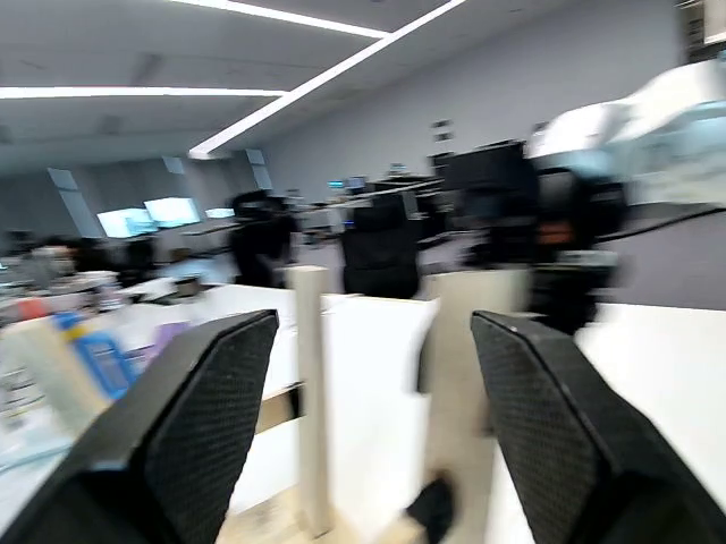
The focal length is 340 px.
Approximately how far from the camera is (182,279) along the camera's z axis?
26.56 inches

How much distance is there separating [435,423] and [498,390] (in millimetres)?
100

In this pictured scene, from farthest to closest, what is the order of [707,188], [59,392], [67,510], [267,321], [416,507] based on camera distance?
[59,392] > [707,188] > [416,507] > [267,321] > [67,510]

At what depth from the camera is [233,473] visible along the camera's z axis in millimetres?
70

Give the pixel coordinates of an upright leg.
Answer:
[312,409]

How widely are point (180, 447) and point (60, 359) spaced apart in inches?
20.04

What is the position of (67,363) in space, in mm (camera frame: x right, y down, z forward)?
(-374, 84, 423)

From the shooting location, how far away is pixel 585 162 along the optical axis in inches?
8.80

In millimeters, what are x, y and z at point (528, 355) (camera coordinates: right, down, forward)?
(31, 12, 67)

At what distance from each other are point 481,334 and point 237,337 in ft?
0.201

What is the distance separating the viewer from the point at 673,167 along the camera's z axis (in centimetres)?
22.8

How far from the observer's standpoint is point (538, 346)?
6.7 cm

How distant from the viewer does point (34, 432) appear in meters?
0.514

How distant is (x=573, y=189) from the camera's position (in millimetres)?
221

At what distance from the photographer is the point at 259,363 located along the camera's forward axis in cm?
8.4

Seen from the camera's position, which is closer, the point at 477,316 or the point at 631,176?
the point at 477,316

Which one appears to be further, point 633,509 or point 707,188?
point 707,188

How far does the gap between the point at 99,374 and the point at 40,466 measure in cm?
20.4
